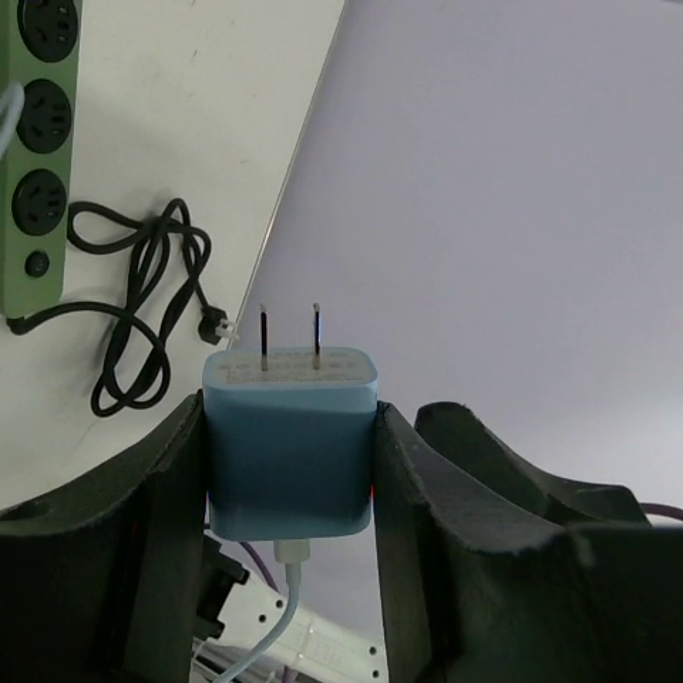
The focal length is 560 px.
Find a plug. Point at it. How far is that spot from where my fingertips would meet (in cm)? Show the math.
Where the fingertips would meet: pixel (297, 411), depth ~ 14.9 cm
Plug: pixel (288, 411), depth ~ 12.6 cm
Ahead = object depth - fingertip depth = 12.6 - 14.9 = -2.3 cm
Right of the fingertips ~ -0.1 cm
Down from the fingertips ~ -0.3 cm
Total distance = sqrt(ahead**2 + right**2 + down**2) = sqrt((-2.3)**2 + (-0.1)**2 + (-0.3)**2) = 2.3 cm
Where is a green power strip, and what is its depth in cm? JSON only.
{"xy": [23, 41], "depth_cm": 25.9}
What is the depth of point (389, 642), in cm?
11.0
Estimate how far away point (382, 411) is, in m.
0.132
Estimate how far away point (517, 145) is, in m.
0.704
